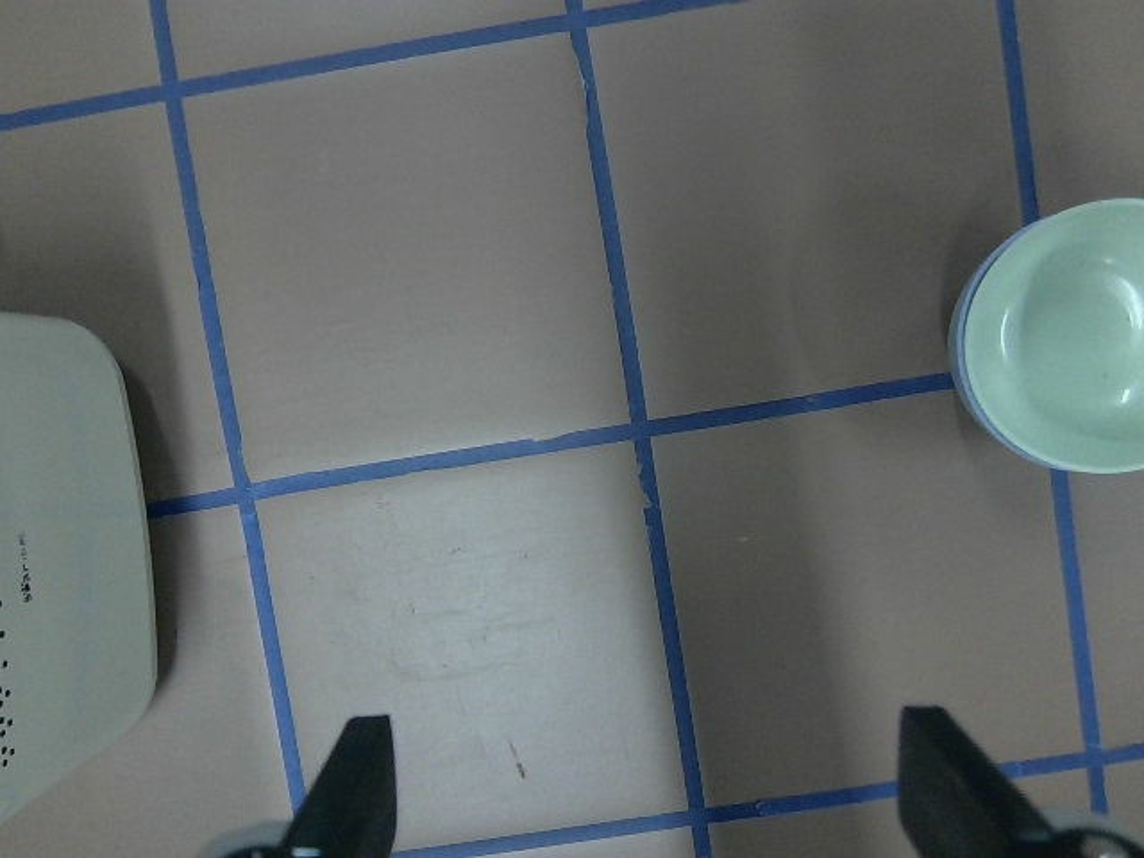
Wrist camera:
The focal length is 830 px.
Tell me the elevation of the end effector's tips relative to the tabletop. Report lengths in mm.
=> 337mm.
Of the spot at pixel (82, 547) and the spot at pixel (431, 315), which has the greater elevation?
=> The spot at pixel (82, 547).
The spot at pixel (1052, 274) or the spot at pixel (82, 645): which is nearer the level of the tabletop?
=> The spot at pixel (1052, 274).
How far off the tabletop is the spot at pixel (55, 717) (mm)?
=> 109mm.
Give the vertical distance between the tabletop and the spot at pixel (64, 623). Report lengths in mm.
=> 95mm.
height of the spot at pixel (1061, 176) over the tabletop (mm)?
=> 0mm.
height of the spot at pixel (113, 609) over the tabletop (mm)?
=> 56mm.
